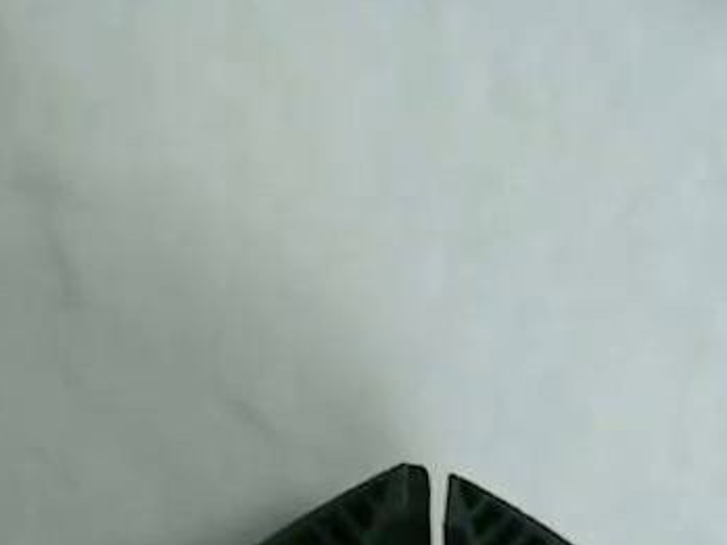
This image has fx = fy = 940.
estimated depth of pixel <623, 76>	5.6 in
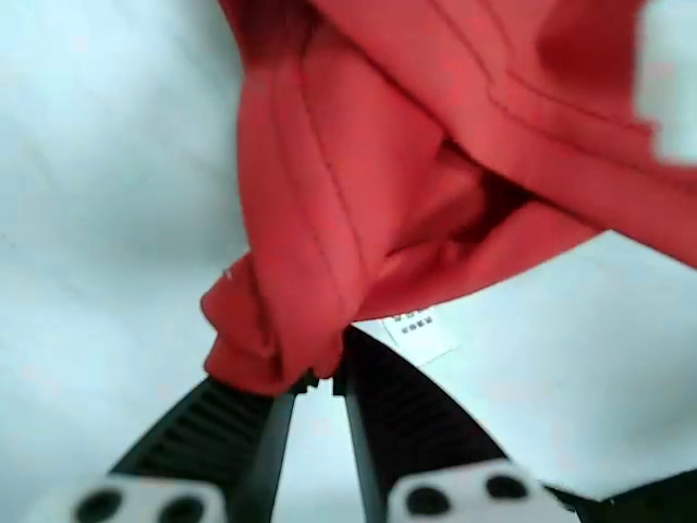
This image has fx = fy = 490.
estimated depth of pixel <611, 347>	7.3 in
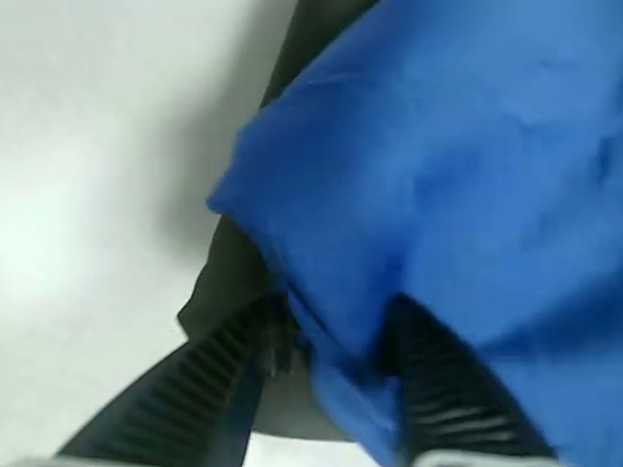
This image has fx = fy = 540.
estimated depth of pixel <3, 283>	6.7 in
